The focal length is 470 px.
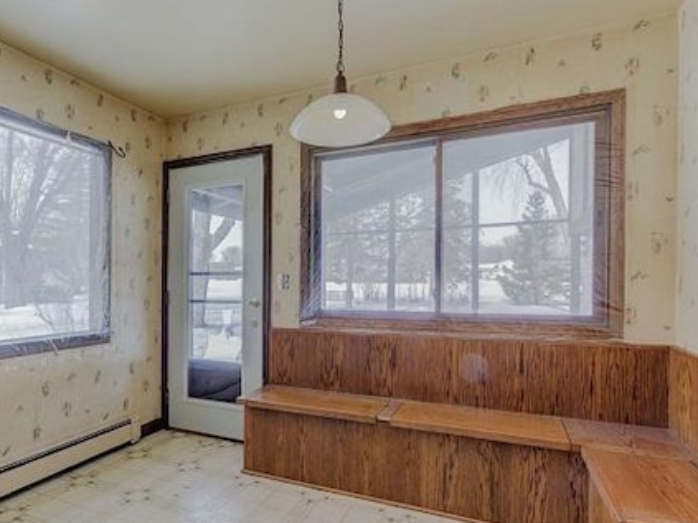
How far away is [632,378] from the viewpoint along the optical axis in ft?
8.37

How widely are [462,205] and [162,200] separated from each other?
2.24 meters

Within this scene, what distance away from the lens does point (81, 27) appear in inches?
88.6

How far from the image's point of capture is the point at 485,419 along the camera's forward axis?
2535 mm

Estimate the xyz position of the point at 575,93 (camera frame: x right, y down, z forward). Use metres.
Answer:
(1.16, -0.88, 2.69)

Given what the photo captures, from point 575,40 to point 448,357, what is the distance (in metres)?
1.83

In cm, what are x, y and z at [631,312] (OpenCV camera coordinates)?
(139, 26, 260)

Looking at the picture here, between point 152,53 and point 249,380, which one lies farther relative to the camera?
point 249,380

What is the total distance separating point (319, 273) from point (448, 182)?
3.26 ft

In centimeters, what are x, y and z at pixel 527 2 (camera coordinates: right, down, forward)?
(81, -121, 237)

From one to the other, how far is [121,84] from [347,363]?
7.69 ft

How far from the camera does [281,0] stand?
7.15ft

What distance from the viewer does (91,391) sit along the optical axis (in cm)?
289

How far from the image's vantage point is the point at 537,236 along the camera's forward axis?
2.77 metres

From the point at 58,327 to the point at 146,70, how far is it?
1669 mm

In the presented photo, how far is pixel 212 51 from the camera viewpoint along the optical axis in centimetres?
261

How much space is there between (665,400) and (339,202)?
2.02m

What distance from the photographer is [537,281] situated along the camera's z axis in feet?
9.08

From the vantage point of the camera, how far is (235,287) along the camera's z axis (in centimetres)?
342

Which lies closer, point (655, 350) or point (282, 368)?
point (655, 350)

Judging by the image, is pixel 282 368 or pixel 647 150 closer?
pixel 647 150
